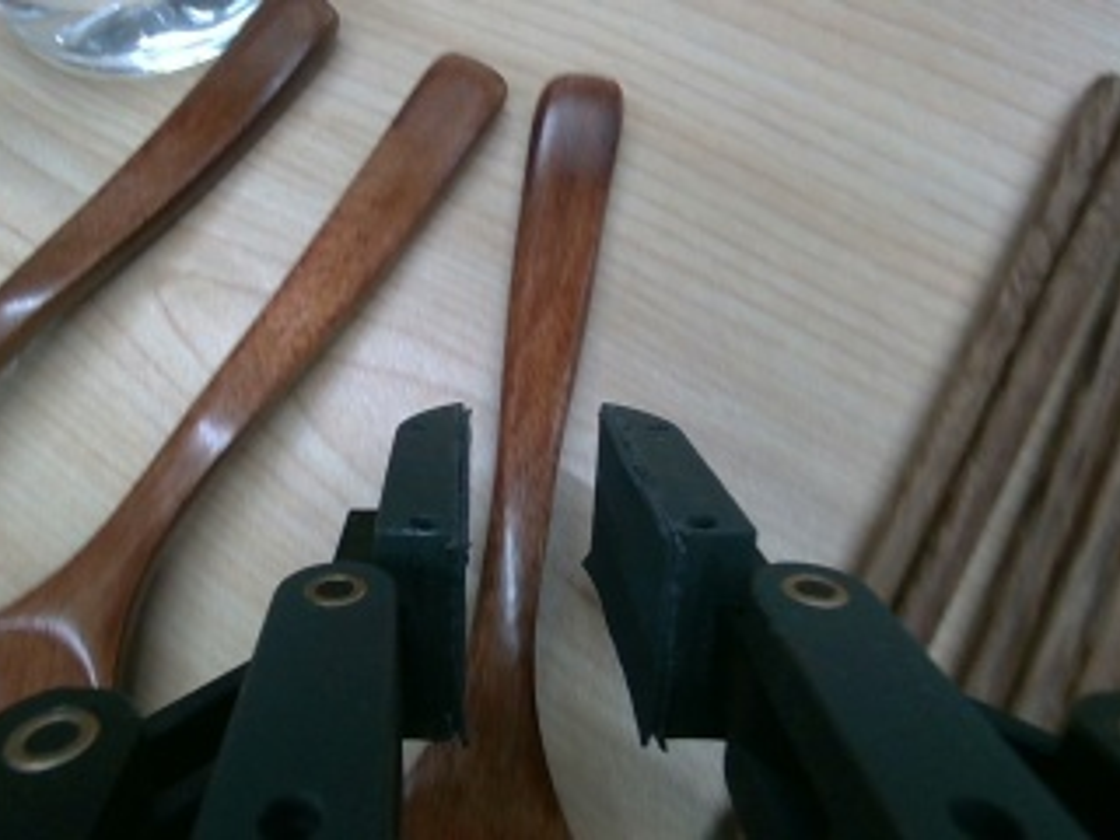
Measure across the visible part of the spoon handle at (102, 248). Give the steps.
Actual span ≈ 1.2 cm
Edges: (71, 218), (121, 267)
Span in the image = √((121 - 71)² + (267 - 218)²) = 70 px
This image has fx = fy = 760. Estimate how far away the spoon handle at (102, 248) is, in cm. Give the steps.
Depth = focal length × actual span / span in the image = 760 × 1.2 / 70 = 13.0 cm
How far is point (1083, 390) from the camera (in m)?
0.121
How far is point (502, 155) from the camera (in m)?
0.142
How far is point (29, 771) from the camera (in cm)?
5.3
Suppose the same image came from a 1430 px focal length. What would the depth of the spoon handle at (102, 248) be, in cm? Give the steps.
Depth = focal length × actual span / span in the image = 1430 × 1.2 / 70 = 24.5 cm
